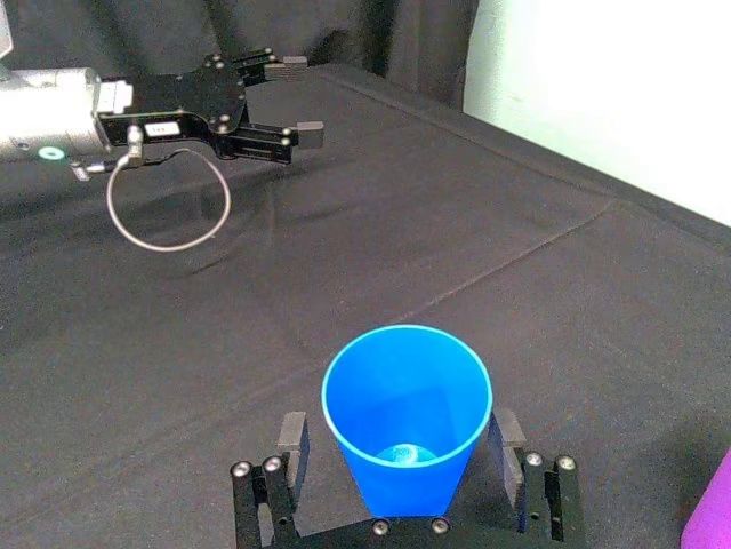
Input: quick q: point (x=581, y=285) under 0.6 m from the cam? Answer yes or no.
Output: yes
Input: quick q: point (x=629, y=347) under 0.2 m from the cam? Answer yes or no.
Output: no
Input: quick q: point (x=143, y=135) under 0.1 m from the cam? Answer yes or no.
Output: no
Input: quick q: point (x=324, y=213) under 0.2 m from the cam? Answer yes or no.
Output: no
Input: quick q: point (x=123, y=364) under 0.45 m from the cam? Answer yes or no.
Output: yes
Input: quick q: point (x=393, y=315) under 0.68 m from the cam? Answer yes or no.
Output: yes
